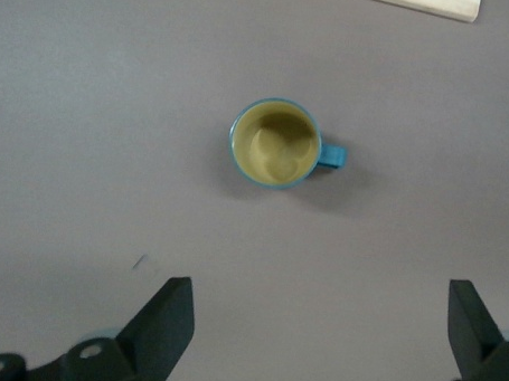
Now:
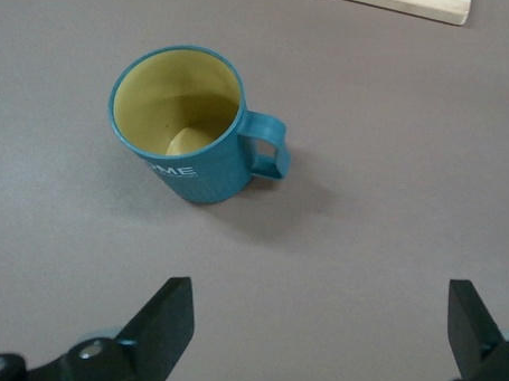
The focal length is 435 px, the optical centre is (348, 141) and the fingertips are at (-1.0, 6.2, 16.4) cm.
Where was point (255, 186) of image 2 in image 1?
[318, 171]
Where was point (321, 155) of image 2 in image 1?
[366, 145]
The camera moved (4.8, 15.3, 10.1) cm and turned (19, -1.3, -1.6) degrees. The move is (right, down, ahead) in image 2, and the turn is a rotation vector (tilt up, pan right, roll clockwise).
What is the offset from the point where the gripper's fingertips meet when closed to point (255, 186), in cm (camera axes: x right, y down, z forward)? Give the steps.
Same point in image 1: (318, 171)
Lens distortion: small
Without the rotation = (318, 171) rotated by (-19, 1.3, 1.6) degrees = (323, 324)
Parallax in y = 324 - 186 = 138 px
Pixels from centre = 324 - 141 = 183 px
Depth = (focal length * move down - pixels from centre * move ahead) / parallax = (435 * 15.3 - 183 * 10.1) / 138 = (6655.5 - 1848.3) / 138 = 4807.2 / 138 = 34.8 cm
Right of the camera = (x - centre x) * depth / focal length = (255 - 348) * 34.8 / 435 = -7.4 cm
Down from the camera = (y - centre y) * depth / focal length = (186 - 141) * 34.8 / 435 = 3.6 cm
Offset = (right, down, depth) - fingertips = (-7.4, 3.6, 34.8) - (-1.0, 6.2, 16.4) = (-6.4, -2.6, 18.4) cm
If I closed now, would that point be between the fingertips? no
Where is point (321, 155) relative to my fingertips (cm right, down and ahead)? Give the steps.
Same point in image 1: (366, 145)
Lens distortion: small
Without the rotation = (366, 145) rotated by (-19, 1.3, 1.6) degrees = (375, 296)
Parallax in y = 296 - 155 = 141 px
Pixels from centre = 296 - 141 = 155 px
Depth = (focal length * move down - pixels from centre * move ahead) / parallax = (435 * 15.3 - 155 * 10.1) / 141 = (6655.5 - 1565.5) / 141 = 5090 / 141 = 36.1 cm
Right of the camera = (x - centre x) * depth / focal length = (321 - 348) * 36.1 / 435 = -2.2 cm
Down from the camera = (y - centre y) * depth / focal length = (155 - 141) * 36.1 / 435 = 1.2 cm
Offset = (right, down, depth) - fingertips = (-2.2, 1.2, 36.1) - (-1.0, 6.2, 16.4) = (-1.2, -5.0, 19.7) cm
If I closed now, would that point be between the fingertips? no
